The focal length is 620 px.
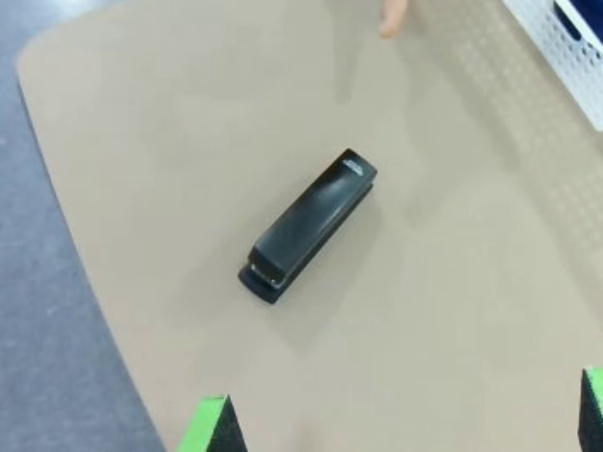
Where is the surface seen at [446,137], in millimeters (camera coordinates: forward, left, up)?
(492, -118, 73)

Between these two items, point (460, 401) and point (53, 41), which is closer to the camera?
point (460, 401)

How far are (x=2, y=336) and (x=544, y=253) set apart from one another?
119.2 cm

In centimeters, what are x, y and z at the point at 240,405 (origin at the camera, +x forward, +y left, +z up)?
(40.4, 4.2, -12.0)

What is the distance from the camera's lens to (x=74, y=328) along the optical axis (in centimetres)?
128.8

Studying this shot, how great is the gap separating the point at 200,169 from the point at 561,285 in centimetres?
29.4

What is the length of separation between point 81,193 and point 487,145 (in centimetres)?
32.5

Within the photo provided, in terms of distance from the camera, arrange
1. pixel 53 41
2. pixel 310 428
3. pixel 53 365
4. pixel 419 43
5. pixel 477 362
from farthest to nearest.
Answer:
pixel 53 365, pixel 419 43, pixel 53 41, pixel 477 362, pixel 310 428

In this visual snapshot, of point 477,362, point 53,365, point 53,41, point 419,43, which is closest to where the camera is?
point 477,362

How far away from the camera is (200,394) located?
0.403 meters

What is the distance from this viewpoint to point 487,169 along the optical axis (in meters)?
0.487

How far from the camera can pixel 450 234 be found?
1.521 feet

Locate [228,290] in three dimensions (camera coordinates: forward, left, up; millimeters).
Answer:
(429, 52, -45)

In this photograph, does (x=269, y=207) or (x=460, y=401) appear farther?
(x=269, y=207)

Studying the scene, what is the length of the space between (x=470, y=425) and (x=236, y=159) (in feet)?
0.855

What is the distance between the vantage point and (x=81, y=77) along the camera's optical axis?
473mm

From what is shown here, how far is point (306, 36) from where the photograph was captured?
50.8 cm

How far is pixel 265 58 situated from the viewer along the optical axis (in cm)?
49.6

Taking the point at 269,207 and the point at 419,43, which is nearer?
the point at 269,207

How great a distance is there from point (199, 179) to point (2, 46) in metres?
1.378

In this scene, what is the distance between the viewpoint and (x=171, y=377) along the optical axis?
0.405 metres

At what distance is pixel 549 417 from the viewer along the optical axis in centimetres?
42.2

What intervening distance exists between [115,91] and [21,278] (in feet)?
3.277
